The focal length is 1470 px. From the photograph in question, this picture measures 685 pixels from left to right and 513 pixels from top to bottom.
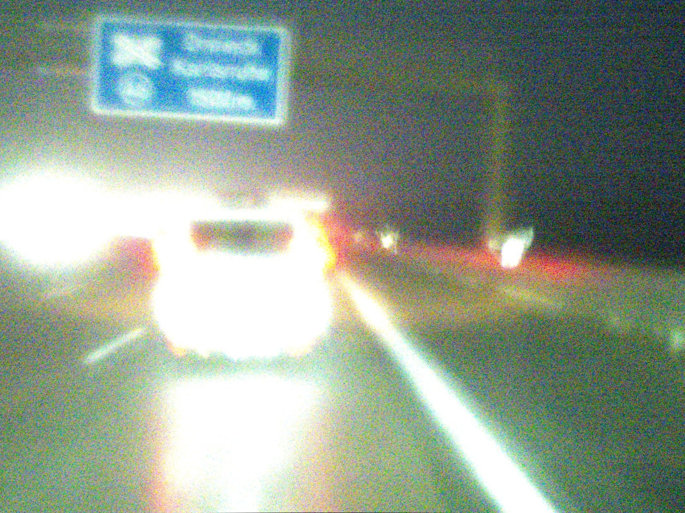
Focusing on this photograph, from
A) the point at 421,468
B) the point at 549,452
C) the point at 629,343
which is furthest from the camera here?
the point at 629,343

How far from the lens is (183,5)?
45.7m

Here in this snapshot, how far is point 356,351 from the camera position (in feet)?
47.8

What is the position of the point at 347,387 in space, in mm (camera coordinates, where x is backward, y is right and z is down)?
(-14493, 54, 1286)

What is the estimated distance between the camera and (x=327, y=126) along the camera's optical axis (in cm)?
4592

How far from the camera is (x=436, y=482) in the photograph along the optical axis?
909 centimetres

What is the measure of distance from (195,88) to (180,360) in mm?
32022

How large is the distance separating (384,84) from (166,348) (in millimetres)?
32429

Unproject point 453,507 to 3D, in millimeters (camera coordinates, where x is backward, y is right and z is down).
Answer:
(-8285, 627, 1409)

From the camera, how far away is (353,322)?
48.2 feet

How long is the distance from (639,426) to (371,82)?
34.7 m

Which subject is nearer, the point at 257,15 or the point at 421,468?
the point at 421,468

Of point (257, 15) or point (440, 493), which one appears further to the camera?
point (257, 15)

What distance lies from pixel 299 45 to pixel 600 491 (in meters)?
37.9

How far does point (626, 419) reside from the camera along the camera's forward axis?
12.3m

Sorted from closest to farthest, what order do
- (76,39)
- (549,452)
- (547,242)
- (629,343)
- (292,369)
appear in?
(549,452), (292,369), (629,343), (547,242), (76,39)

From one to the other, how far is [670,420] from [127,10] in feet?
118

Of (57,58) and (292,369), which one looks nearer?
(292,369)

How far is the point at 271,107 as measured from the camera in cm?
4586

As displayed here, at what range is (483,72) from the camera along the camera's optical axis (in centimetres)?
4606

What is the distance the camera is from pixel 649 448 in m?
10.6

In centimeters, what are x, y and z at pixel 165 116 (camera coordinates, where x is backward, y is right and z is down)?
(-4588, -554, -436)

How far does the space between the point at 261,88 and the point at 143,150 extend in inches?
164
